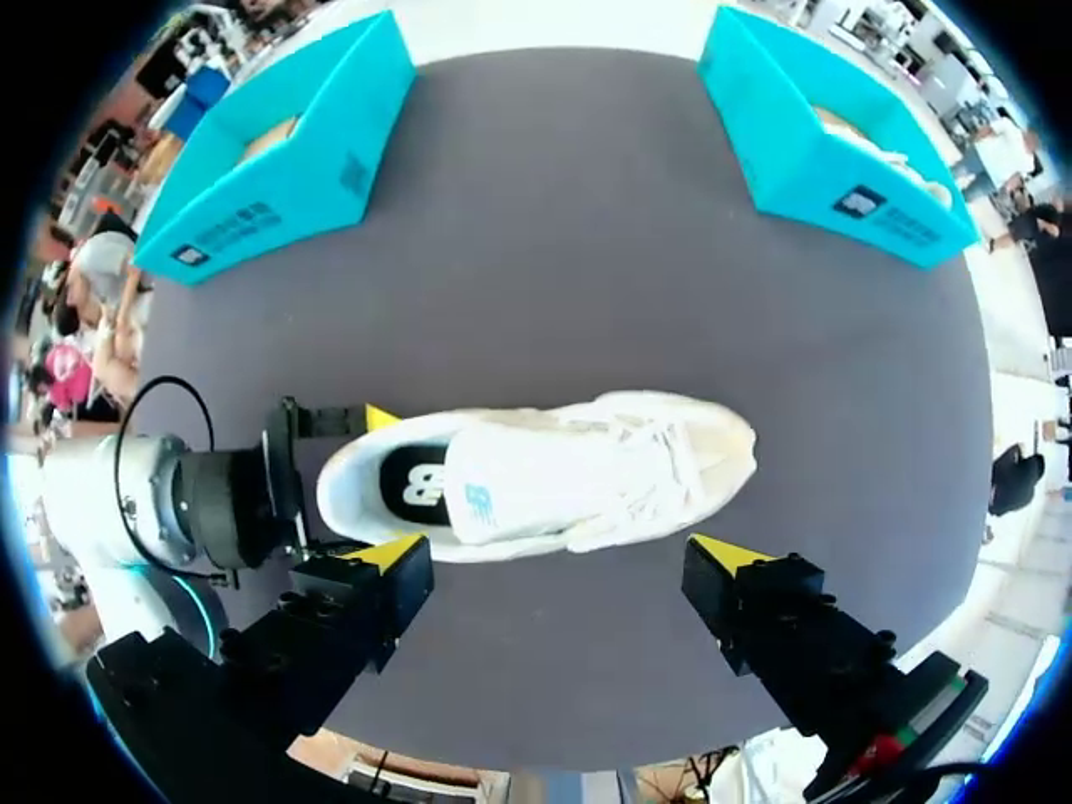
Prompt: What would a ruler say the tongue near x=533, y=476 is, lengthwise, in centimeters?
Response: 9.3 cm

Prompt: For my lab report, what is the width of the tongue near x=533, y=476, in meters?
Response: 0.063 m

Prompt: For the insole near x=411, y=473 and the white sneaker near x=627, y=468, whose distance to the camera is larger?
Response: The insole

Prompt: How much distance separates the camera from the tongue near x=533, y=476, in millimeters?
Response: 183 mm

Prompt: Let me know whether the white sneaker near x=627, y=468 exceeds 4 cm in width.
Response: Yep

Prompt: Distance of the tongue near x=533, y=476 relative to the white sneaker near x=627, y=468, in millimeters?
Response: 51 mm

